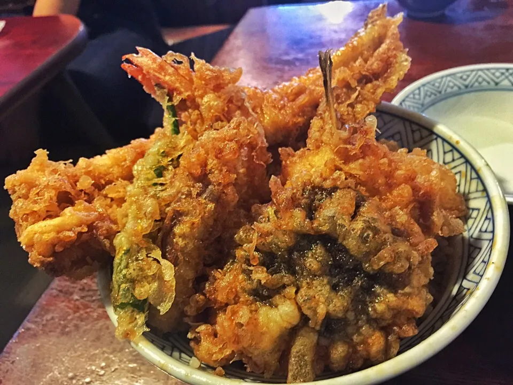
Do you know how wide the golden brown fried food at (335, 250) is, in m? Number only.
0.095
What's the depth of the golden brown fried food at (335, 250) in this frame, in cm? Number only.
21.9
